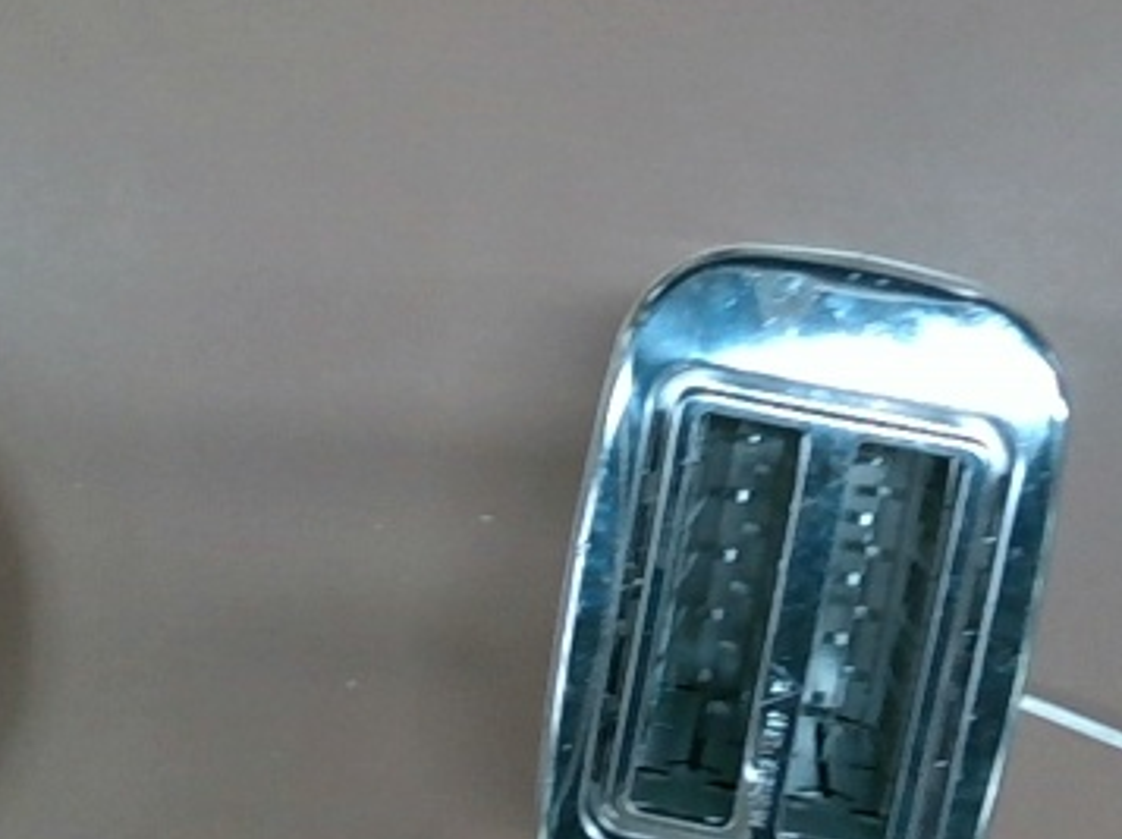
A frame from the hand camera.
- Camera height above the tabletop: 22.3 inches
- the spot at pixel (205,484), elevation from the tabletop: 0.0 inches
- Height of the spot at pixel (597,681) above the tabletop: 6.8 inches
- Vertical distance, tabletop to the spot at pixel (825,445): 7.1 inches
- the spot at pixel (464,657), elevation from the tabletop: 0.0 inches
